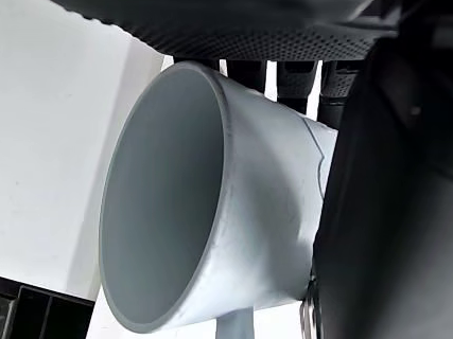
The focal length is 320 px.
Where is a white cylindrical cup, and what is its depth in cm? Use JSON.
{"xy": [230, 245], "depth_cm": 7.3}
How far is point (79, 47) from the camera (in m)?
0.37
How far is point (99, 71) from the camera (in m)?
0.37
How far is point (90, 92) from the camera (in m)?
0.37
